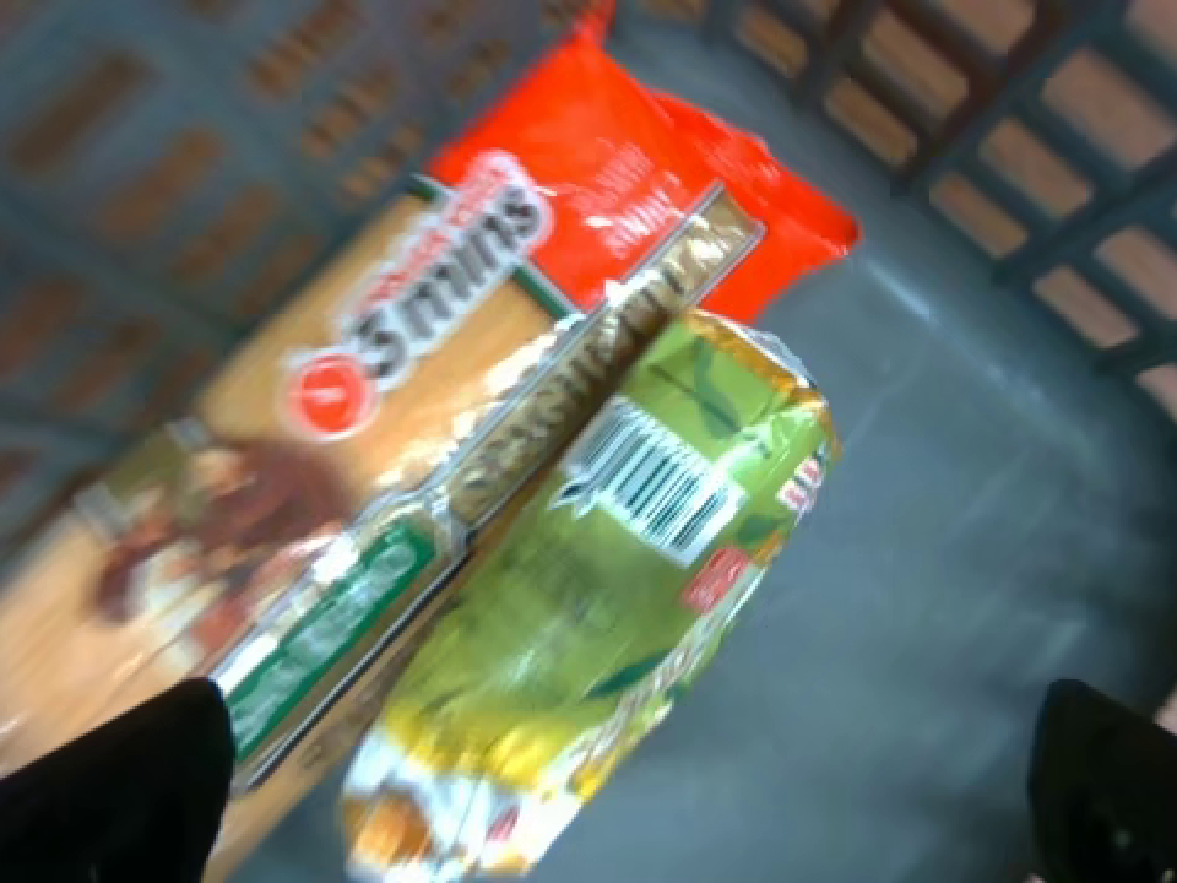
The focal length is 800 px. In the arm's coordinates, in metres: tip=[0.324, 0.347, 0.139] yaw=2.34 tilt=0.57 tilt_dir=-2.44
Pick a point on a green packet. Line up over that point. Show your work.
Green packet: at (562, 653)
Going straight down, the gripper lands at: (597, 649)
Gap right in the picture ≈ -0.006 m
Gap up in the picture ≈ -0.001 m
Picture right, in the arm's axes = (cos(yaw), sin(yaw)) = (cos(2.34), sin(2.34)) = (-0.696, 0.718)
Picture up, in the arm's axes = (-sin(yaw), cos(yaw)) = (-0.718, -0.696)
Move = gap right × picture right + gap up × picture up = -0.006 × (-0.696, 0.718) + (-0.001) × (-0.718, -0.696) = (0.005, -0.004) m
Target = tip + move = (0.324, 0.347) + (0.005, -0.004) = (0.329, 0.343) m
Length of the move = √(0.005² + (-0.004)²) = 0.006 m
Lined up to begin with (within 0.02 m)? 0.006 < 0.02, so yes
